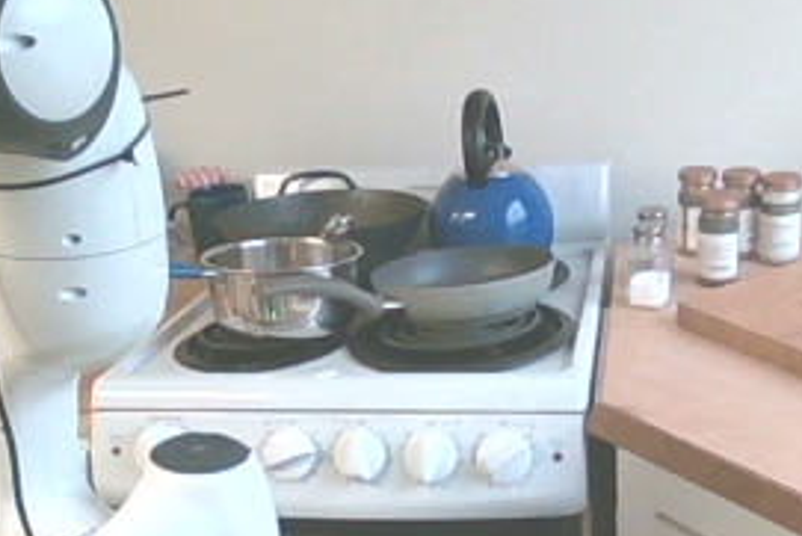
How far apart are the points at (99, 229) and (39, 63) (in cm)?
13.7
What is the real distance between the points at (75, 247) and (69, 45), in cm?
14.1
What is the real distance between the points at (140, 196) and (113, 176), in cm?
2.1
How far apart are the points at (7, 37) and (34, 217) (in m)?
0.144
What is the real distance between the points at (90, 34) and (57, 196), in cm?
11.8
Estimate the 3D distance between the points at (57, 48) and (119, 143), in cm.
12.0
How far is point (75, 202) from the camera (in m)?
0.626
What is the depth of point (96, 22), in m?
0.538
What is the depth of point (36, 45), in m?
0.508
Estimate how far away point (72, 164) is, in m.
0.617
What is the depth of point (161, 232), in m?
0.670
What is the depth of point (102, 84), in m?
0.553
